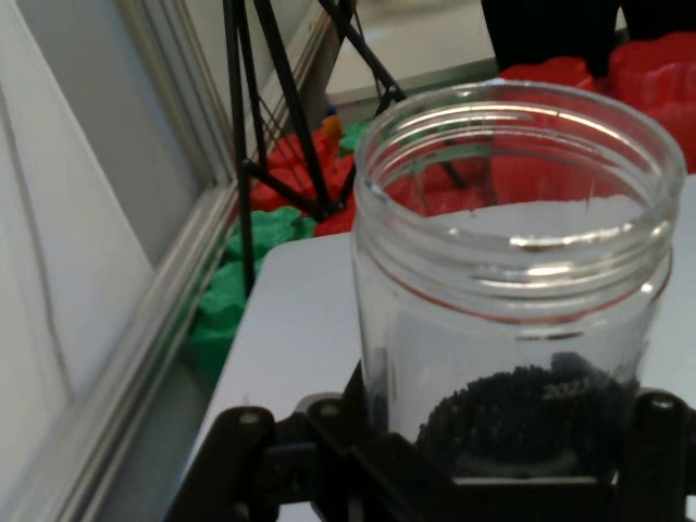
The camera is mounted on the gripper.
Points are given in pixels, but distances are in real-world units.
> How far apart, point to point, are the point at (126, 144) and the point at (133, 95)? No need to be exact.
About 3 inches
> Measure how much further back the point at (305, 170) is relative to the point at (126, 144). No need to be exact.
About 10 inches
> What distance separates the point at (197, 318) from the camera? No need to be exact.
About 38 inches
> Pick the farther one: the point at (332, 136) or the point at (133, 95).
The point at (332, 136)
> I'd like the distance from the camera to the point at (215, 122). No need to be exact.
About 46 inches
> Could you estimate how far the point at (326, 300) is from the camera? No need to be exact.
About 31 inches
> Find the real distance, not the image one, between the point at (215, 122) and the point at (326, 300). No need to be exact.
About 20 inches
